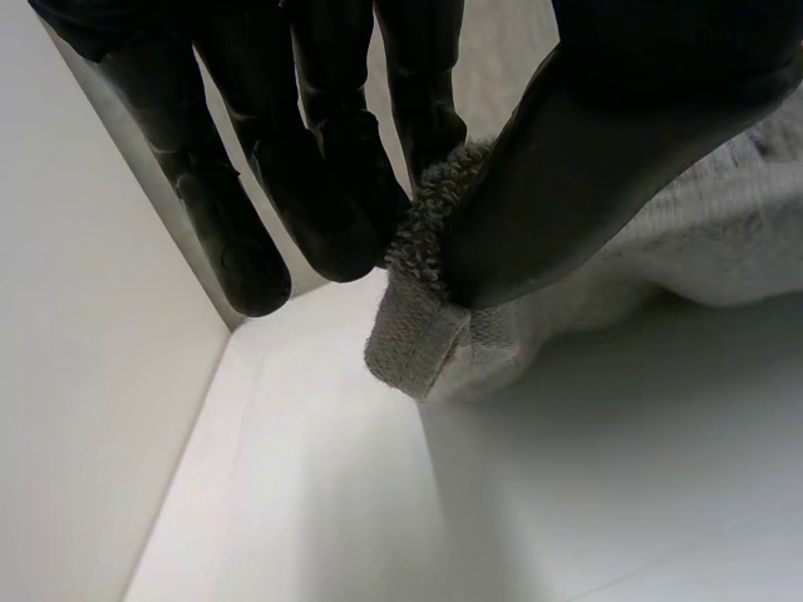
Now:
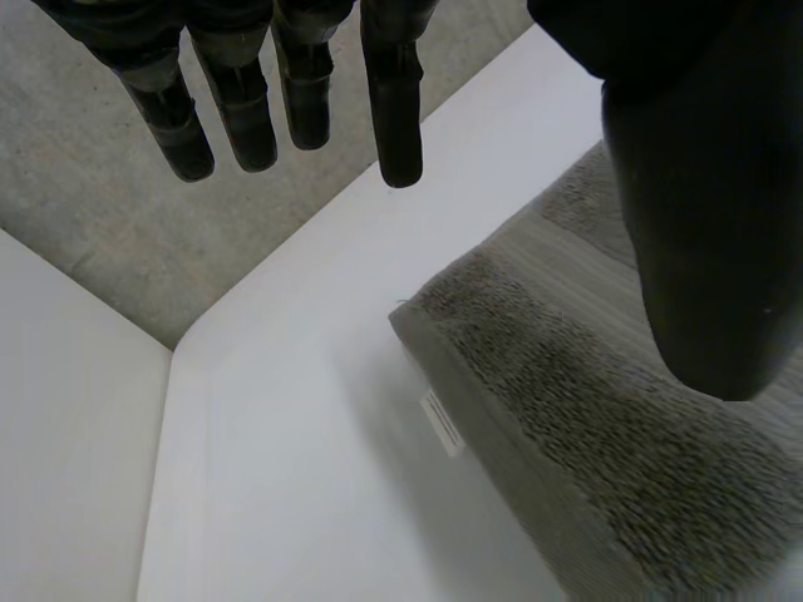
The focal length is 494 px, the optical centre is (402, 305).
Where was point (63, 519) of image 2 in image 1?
[133, 421]
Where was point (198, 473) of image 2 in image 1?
[236, 426]
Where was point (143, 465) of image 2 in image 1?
[190, 409]
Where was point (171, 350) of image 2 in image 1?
[230, 331]
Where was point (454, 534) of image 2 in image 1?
[437, 506]
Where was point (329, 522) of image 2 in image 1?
[341, 481]
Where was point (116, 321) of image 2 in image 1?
[198, 291]
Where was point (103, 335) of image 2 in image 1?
[187, 298]
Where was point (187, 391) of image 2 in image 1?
[238, 364]
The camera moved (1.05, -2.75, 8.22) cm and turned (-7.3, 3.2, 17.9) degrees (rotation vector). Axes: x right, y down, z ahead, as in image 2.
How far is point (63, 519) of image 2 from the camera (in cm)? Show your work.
Match in image 1: (133, 421)
Lens distortion: small
With the camera's turn undone = (133, 421) rotated by (7.3, -3.2, -17.9) degrees = (145, 440)
Parallax in x = 145 − 63 = 82 px
Pixels from centre = 145 − 402 = -257 px
Depth = (focal length × move right − pixels from centre × move ahead) / parallax = (494 × 1.05 − (-257) × 8.22) / 82 = (518.7 − (-2112.54)) / 82 = 2631.24 / 82 = 32.1 cm
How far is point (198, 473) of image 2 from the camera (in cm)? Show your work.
Match in image 1: (236, 426)
Lens distortion: small
With the camera's turn undone = (236, 426) rotated by (7.3, -3.2, -17.9) degrees = (246, 412)
Parallax in y = 412 − 473 = -61 px
Pixels from centre = 412 − 305 = 107 px
Depth = (focal length × move down − pixels from centre × move ahead) / parallax = (494 × (-2.75) − 107 × 8.22) / (-61) = (-1358.5 − 879.54) / (-61) = -2238.04 / (-61) = 36.7 cm
